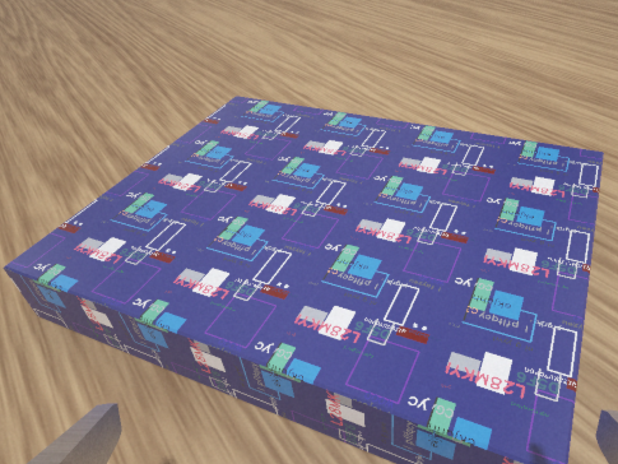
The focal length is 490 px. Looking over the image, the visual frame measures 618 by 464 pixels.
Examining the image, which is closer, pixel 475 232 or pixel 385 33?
pixel 475 232

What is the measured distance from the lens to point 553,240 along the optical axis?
0.18 metres

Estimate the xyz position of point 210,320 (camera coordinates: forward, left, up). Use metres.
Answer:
(0.164, 0.033, -0.030)

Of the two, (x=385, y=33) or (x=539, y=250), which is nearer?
(x=539, y=250)

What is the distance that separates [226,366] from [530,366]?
95mm

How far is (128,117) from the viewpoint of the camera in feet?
1.19

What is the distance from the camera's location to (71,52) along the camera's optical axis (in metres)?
0.49

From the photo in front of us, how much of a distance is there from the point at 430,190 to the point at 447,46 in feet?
0.86

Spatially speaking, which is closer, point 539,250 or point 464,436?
point 464,436

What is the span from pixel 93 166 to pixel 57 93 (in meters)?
0.14

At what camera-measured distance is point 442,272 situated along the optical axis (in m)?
0.17

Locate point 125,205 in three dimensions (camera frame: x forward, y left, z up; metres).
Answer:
(0.222, 0.081, 0.011)

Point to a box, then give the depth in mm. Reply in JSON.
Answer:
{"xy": [351, 284], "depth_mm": 170}

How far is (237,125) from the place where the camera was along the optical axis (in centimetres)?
27.2

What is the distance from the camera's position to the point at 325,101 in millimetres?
356

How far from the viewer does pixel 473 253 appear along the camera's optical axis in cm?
17.5

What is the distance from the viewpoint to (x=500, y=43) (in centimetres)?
41.3

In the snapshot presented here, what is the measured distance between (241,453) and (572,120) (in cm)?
27.8
